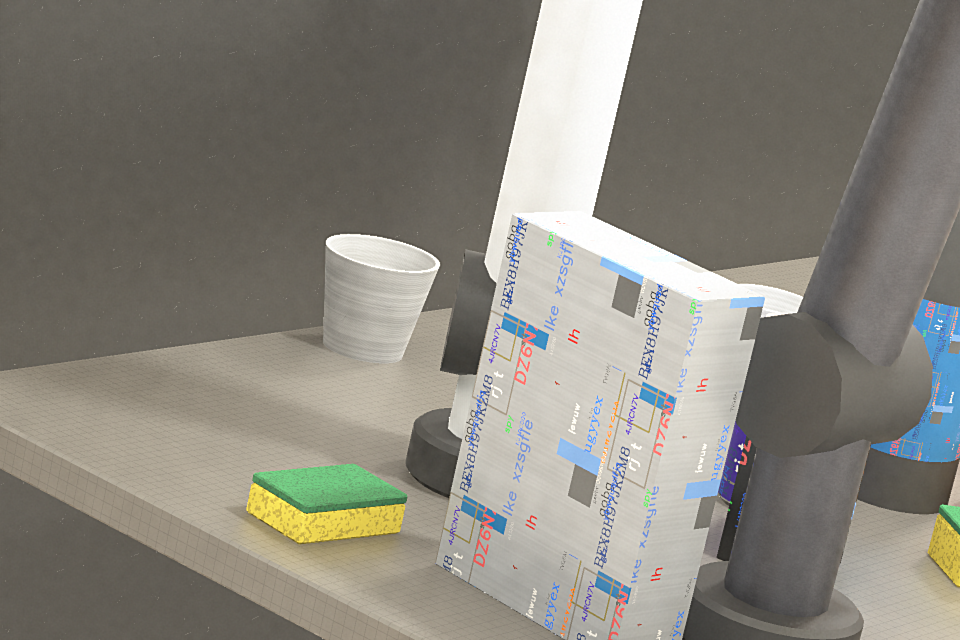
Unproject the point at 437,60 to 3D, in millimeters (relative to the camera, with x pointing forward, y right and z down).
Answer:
(2753, -34, -211)

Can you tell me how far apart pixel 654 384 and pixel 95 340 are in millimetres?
697

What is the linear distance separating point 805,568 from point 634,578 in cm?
11.8

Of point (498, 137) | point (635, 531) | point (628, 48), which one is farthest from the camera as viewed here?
point (498, 137)

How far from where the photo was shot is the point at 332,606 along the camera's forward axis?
2.02m

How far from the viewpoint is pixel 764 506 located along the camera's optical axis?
2040 mm

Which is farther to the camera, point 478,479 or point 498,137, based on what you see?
point 498,137

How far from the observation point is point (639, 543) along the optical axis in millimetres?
1982

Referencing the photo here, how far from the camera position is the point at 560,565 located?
6.656 feet

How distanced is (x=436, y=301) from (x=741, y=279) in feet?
0.90

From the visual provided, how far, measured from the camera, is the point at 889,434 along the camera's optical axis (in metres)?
2.05

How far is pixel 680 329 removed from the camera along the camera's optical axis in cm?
195.1

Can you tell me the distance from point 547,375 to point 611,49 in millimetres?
238

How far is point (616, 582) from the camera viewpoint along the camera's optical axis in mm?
1996

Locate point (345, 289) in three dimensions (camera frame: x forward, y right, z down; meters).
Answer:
(2.463, -0.098, -0.022)

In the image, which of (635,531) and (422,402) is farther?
(422,402)

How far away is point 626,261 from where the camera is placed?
1991mm
